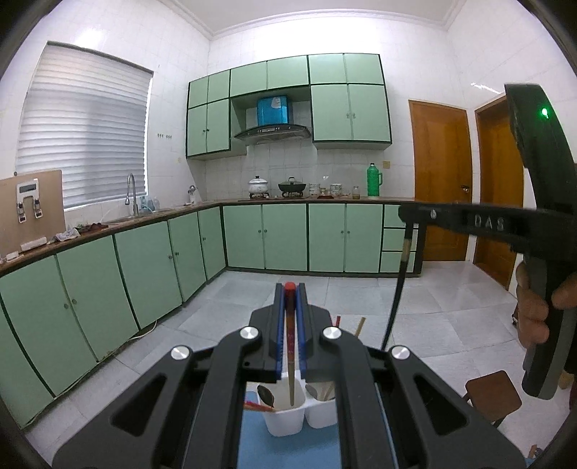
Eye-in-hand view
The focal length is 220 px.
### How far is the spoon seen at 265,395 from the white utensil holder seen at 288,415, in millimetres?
approx. 50 millimetres

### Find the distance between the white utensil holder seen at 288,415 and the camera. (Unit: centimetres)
approx. 24.3 centimetres

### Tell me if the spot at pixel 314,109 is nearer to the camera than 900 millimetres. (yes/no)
no

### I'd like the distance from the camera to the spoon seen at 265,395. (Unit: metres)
approx. 0.276 metres

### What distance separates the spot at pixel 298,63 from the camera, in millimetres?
approx. 1804 millimetres

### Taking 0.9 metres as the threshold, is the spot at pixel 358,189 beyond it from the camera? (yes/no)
yes

